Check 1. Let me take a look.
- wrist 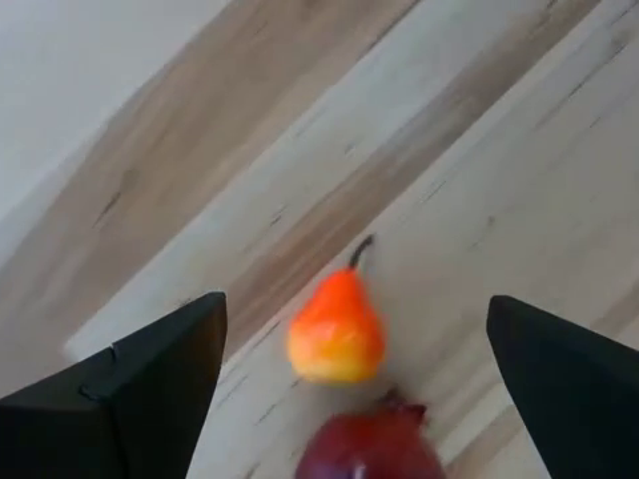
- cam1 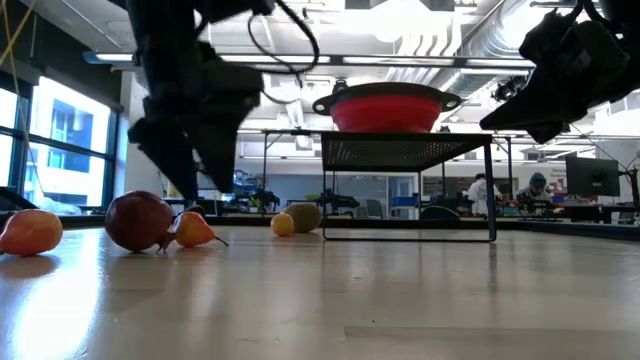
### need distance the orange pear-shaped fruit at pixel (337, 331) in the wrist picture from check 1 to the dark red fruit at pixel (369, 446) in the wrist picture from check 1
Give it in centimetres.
3.4

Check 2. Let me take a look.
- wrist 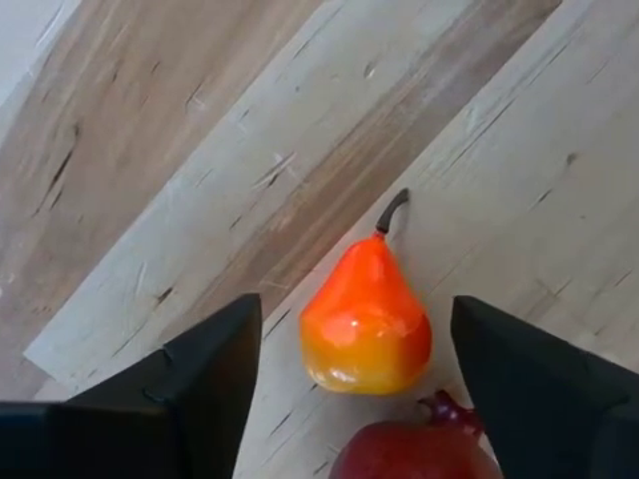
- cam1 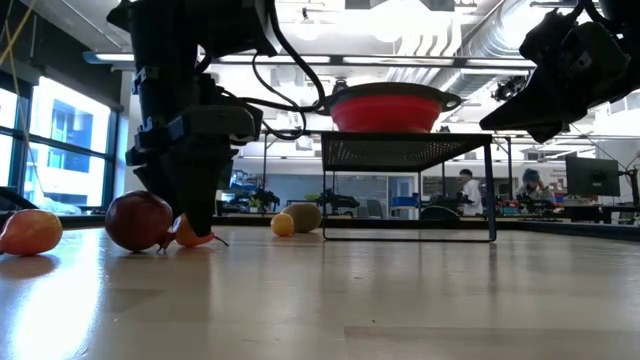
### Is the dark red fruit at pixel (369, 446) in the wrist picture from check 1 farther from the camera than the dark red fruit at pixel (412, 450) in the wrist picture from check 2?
yes

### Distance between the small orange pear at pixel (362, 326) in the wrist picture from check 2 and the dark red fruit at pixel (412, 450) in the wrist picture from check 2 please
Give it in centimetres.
3.2

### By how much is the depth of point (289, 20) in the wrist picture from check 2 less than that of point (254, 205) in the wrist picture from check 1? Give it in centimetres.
4.4

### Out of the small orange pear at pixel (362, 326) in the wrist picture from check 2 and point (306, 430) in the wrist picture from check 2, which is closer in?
small orange pear at pixel (362, 326) in the wrist picture from check 2

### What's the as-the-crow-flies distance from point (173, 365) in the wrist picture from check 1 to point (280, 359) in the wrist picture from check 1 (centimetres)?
8.3

